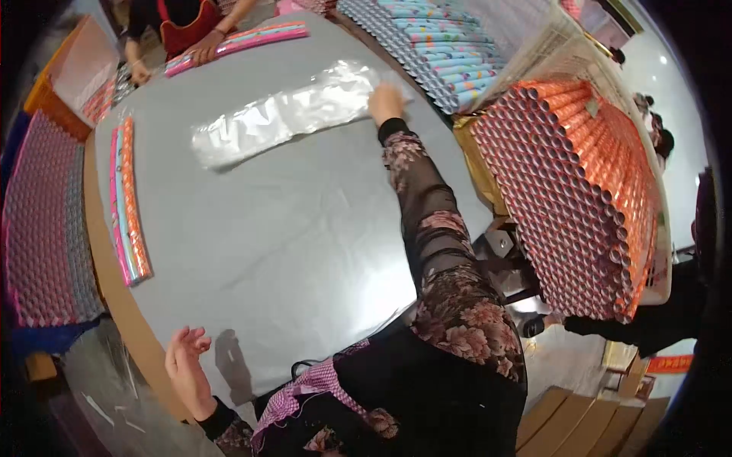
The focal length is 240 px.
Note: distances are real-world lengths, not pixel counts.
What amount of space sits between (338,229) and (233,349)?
1.060 ft

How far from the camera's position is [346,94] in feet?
1.599

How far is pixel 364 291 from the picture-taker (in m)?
0.451

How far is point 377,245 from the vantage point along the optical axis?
0.472 m

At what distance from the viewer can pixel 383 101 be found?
42.6 centimetres

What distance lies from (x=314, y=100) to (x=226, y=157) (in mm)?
237

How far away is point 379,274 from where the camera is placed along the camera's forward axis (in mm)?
464

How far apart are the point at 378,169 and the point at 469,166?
230mm

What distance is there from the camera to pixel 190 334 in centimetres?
28.0

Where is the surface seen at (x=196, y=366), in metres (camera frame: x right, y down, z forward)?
(-0.264, 0.232, 0.270)

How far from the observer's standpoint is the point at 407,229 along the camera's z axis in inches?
12.87

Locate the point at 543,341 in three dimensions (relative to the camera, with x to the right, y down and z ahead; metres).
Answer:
(1.111, 0.678, 0.927)

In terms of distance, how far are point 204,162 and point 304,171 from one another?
0.698 feet

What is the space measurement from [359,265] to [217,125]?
0.447 meters

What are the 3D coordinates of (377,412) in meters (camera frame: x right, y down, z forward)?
(0.016, 0.140, 0.137)

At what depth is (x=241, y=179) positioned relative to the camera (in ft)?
1.391

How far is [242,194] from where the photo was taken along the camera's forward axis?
0.422 metres
